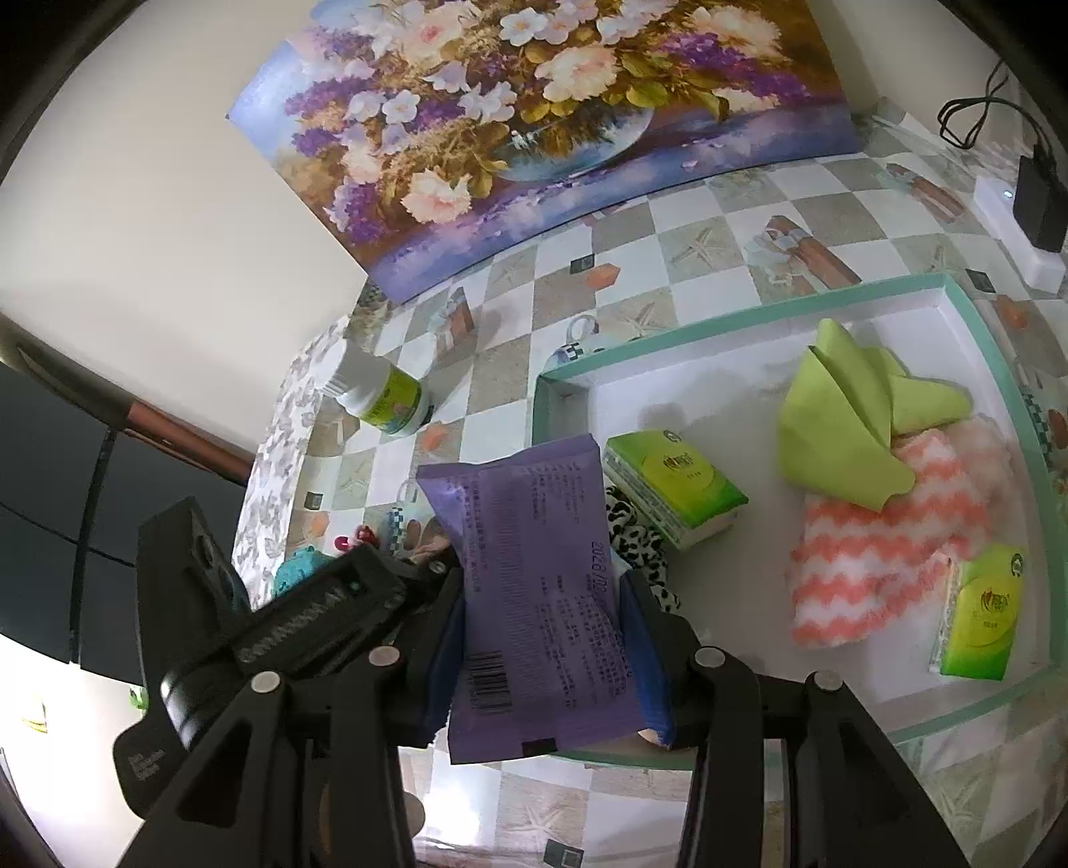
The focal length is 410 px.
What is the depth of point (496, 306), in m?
0.375
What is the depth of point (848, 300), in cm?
17.3
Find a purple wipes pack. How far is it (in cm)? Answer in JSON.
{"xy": [535, 588], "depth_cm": 10.5}
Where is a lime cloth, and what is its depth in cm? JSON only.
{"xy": [855, 428], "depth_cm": 14.6}
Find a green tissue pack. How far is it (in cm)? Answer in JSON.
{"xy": [675, 488], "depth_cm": 17.8}
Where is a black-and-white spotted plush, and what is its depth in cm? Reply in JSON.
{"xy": [638, 541], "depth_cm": 18.0}
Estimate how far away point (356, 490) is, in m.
0.392
